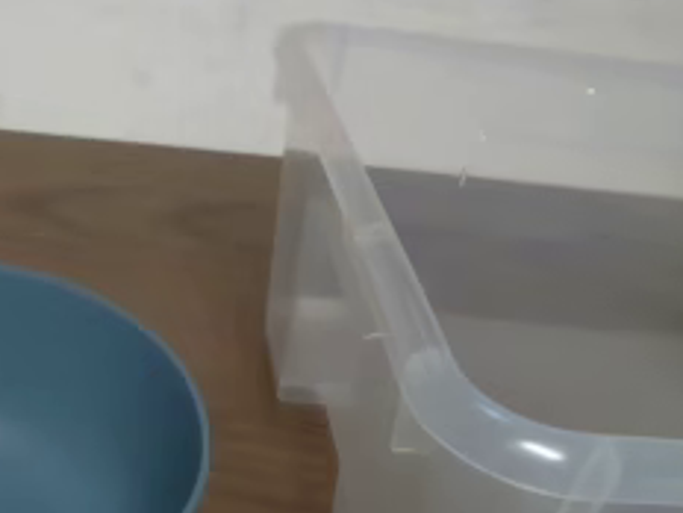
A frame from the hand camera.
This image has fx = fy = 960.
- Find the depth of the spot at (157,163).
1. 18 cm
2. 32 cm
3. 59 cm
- 3.
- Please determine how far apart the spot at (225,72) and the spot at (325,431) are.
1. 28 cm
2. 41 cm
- 1.
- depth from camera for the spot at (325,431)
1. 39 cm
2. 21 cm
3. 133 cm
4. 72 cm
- 1.
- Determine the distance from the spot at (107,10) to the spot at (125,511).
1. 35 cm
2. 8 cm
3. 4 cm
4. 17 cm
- 1.
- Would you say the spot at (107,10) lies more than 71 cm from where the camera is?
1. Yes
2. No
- 2.
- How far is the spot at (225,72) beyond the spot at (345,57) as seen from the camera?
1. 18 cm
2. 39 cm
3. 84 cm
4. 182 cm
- 1.
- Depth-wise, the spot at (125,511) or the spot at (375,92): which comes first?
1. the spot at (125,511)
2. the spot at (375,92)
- 1.
